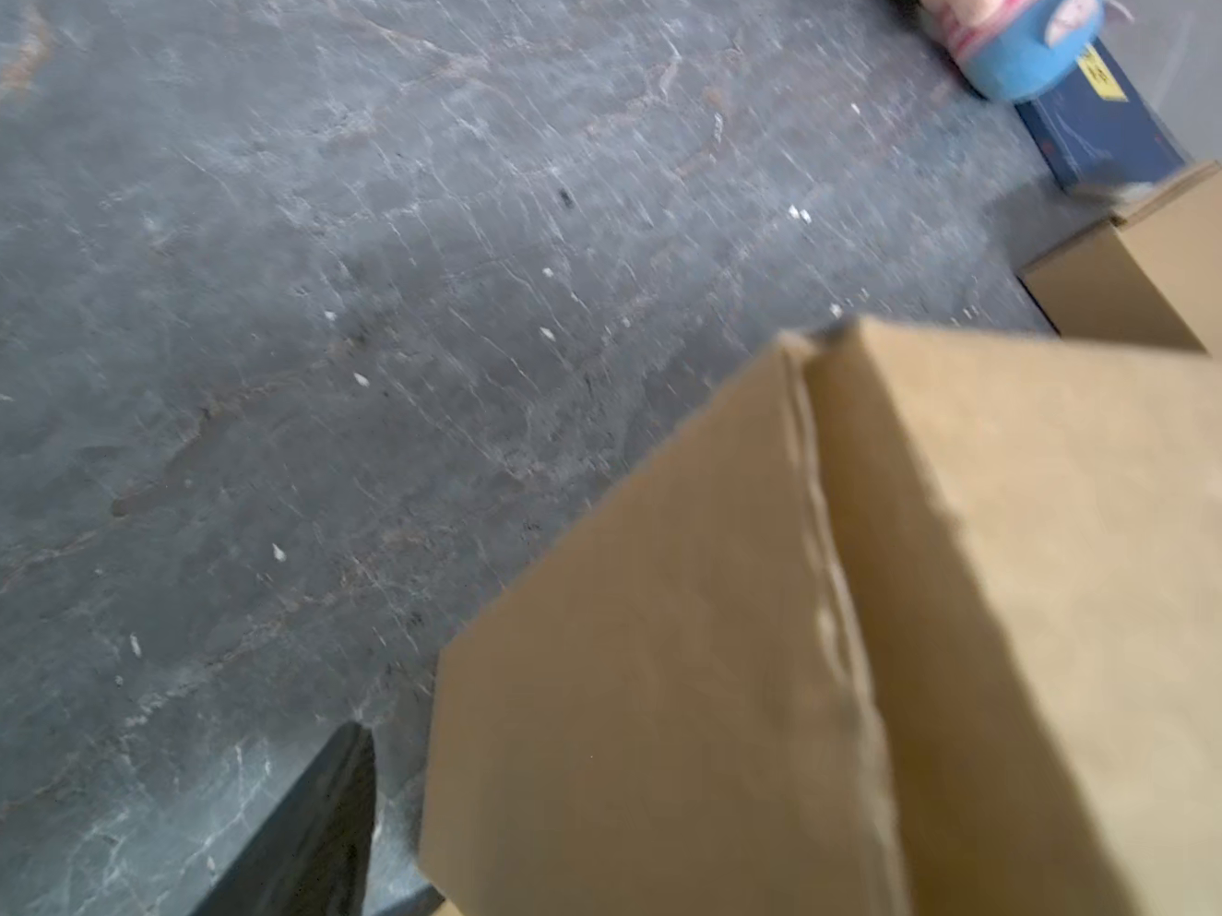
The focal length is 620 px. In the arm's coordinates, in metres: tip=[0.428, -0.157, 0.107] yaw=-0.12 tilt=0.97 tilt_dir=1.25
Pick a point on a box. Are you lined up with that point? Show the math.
Box: at (1182, 274)
Spot straight below the gripper: (437, 760)
Gap right in the picture ≈ 0.369 m
Gap up in the picture ≈ 0.203 m
Picture right, in the arm's axes = (cos(yaw), sin(yaw)) = (cos(-0.12), sin(-0.12)) = (0.993, -0.120)
Picture up, in the arm's axes = (-sin(yaw), cos(yaw)) = (0.120, 0.993)
Move = gap right × picture right + gap up × picture up = 0.369 × (0.993, -0.120) + 0.203 × (0.120, 0.993) = (0.391, 0.157) m
Goal = tip + move = (0.428, -0.157) + (0.391, 0.157) = (0.819, 0.000) m
Distance to move = √(0.391² + 0.157²) = 0.421 m
Lined up (within 0.02 m)? 0.421 ≥ 0.02, so no
